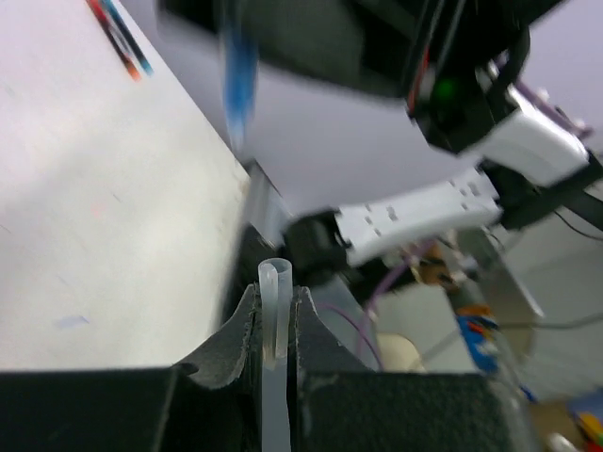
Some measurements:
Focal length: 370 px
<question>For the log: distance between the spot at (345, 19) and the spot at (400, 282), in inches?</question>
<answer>34.5</answer>
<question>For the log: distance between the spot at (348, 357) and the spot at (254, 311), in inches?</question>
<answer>1.6</answer>
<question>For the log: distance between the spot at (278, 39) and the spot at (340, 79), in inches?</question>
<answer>1.3</answer>
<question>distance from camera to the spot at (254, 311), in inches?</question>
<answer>4.4</answer>
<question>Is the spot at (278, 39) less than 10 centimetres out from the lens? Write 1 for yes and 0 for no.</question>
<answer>1</answer>
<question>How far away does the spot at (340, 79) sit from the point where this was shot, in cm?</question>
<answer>11.2</answer>
